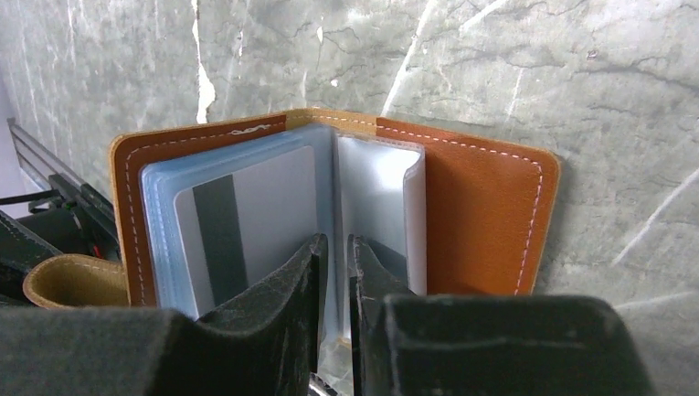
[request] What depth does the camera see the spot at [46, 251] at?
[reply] 12.7 centimetres.
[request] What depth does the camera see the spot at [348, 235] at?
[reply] 13.9 centimetres.
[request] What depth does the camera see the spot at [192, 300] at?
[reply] 10.7 centimetres.
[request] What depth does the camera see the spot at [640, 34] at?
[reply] 8.1 centimetres.
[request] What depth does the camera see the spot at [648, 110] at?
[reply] 8.4 centimetres.
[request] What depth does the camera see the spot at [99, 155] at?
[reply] 34.0 centimetres.
